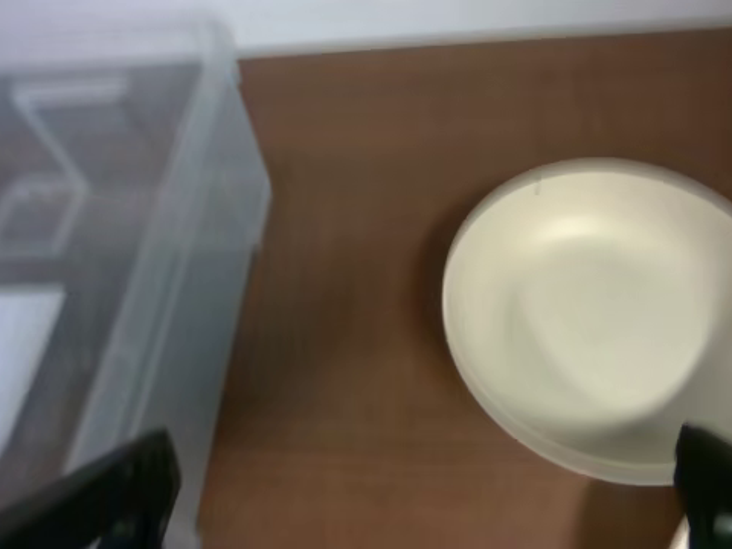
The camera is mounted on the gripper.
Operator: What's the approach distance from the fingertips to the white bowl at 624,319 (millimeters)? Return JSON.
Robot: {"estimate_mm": 216}
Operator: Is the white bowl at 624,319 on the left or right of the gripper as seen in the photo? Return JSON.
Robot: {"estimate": "right"}
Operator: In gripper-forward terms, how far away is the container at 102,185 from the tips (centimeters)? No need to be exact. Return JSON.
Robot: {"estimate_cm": 35}
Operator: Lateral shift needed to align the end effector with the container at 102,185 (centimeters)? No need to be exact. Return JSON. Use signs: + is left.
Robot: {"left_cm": 28}
